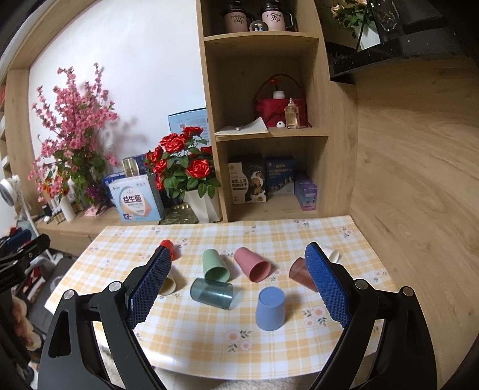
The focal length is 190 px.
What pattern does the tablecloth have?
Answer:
The tablecloth has a pale yellow and white checked pattern with small flowers on it.
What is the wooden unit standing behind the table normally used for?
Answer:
Storing and displaying things
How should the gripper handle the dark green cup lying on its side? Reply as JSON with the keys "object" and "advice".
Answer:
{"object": "dark green cup", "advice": "Grip it gently around its sides so it does not roll away, then turn it upright before setting it down."}
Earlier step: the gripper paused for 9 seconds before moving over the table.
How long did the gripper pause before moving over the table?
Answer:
9 seconds
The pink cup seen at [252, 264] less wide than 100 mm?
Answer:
Yes.
